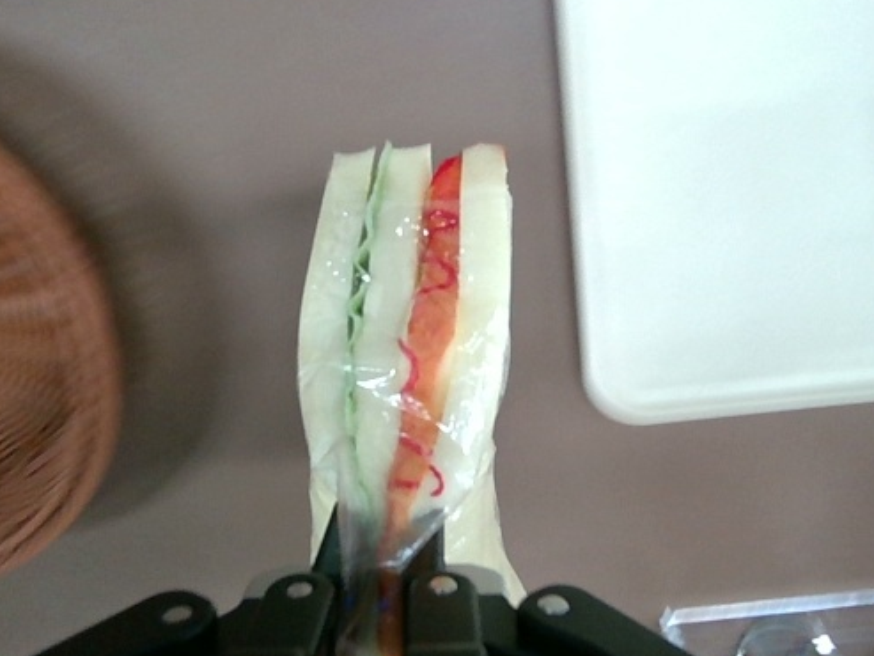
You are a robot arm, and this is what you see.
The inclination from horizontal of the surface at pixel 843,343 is 0°.
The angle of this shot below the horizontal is 68°.
